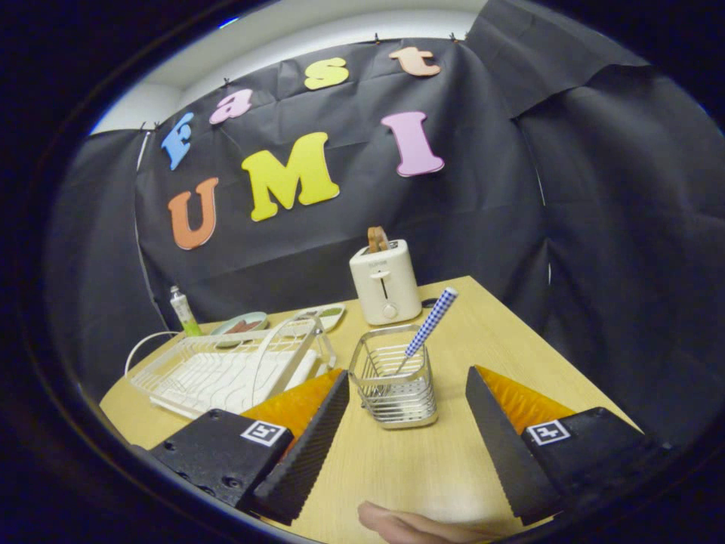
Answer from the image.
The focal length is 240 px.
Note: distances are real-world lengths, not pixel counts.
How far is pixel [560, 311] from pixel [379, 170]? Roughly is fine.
87 cm
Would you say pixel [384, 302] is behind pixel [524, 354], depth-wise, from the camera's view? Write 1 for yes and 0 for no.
1
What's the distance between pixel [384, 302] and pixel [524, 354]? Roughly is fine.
28 cm
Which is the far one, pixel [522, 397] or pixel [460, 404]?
pixel [460, 404]
